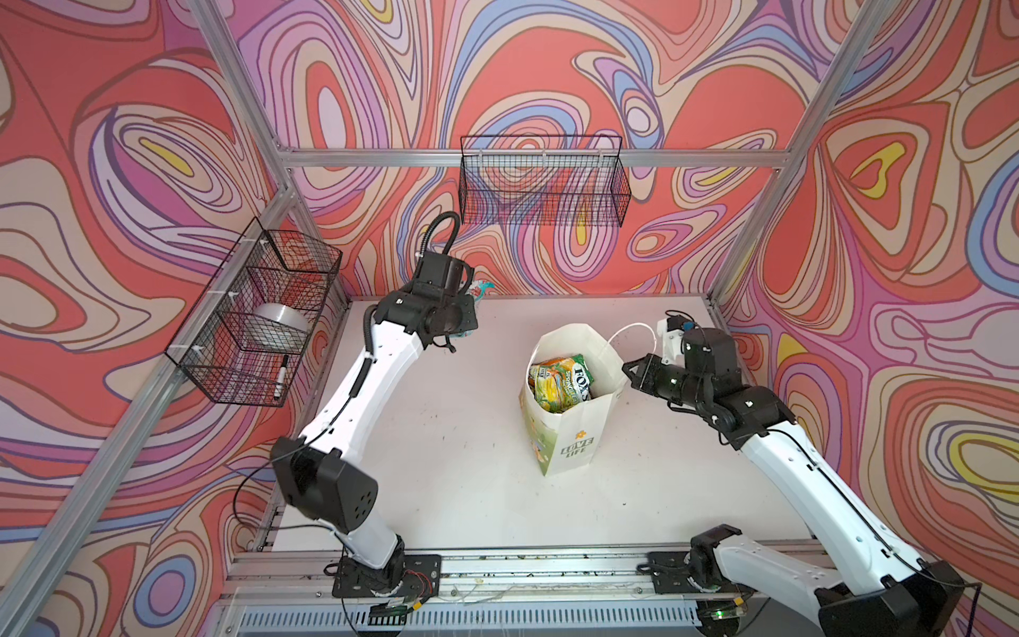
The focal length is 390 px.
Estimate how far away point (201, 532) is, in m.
0.688
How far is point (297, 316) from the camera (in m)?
0.748
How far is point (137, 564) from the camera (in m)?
0.570
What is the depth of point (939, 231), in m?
0.610
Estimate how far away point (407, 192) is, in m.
1.008
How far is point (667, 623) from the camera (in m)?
0.708
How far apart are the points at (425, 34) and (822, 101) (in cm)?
83.8
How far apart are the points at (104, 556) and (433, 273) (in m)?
0.589
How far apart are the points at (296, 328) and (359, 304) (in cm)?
54.3
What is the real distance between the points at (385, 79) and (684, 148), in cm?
69.6
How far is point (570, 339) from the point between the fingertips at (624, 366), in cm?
12.7
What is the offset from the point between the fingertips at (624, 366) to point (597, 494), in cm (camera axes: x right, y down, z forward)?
-3.5, 28.9, 8.9
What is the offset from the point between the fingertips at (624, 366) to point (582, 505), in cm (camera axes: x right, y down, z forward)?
-7.0, 30.8, 7.5
